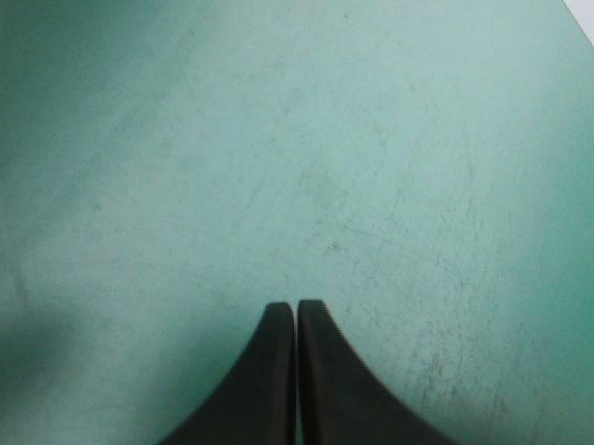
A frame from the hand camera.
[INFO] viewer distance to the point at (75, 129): 21.4 cm
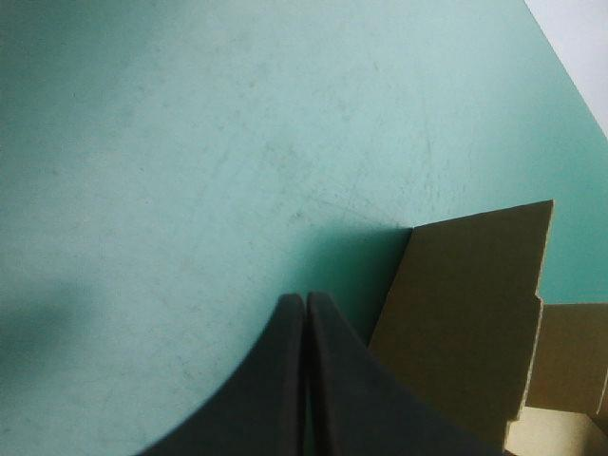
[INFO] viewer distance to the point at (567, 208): 53.8 cm
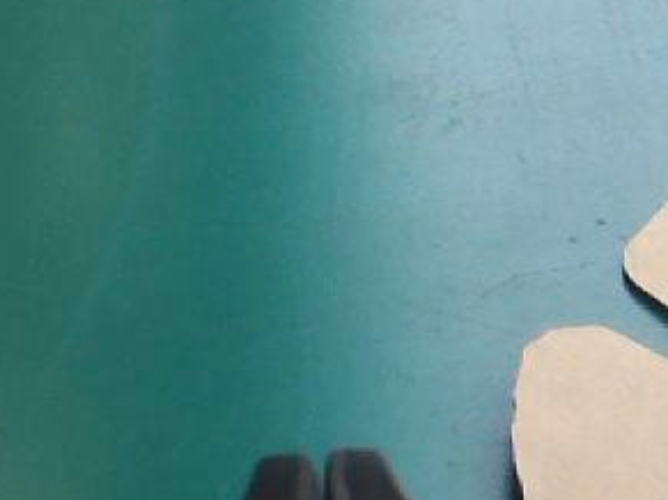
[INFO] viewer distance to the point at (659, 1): 51.3 cm
